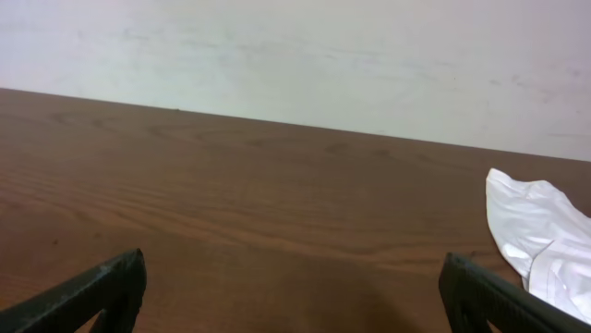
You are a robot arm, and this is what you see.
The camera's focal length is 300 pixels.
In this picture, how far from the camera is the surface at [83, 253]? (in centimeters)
It's roughly 29.6 cm from the lens.
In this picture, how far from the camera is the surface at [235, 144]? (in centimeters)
It's roughly 51.9 cm from the lens.
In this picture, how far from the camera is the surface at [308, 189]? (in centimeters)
It's roughly 42.0 cm from the lens.
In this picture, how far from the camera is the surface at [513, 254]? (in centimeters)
It's roughly 34.0 cm from the lens.
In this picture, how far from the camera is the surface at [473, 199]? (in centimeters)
It's roughly 43.2 cm from the lens.
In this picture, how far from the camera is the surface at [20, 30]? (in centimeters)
It's roughly 60.4 cm from the lens.
